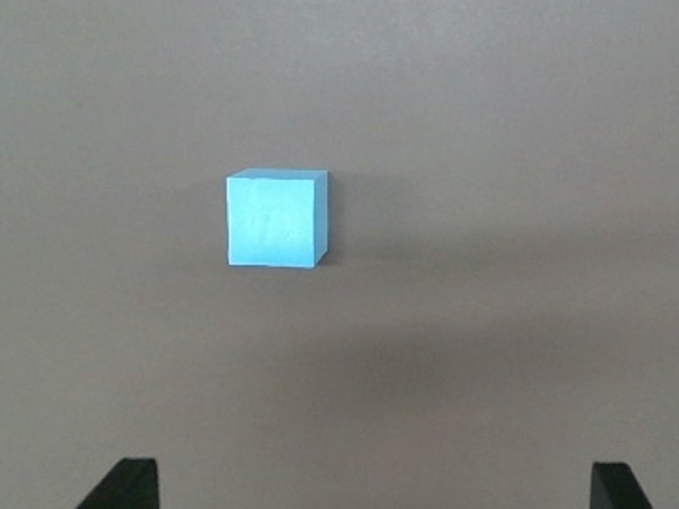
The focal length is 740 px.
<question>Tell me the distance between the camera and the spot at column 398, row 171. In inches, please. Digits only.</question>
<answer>21.5</answer>
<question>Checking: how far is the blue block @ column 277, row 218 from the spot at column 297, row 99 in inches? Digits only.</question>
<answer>3.9</answer>
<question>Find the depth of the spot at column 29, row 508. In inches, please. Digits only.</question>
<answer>25.9</answer>
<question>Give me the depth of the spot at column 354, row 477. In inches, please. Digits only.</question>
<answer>24.2</answer>
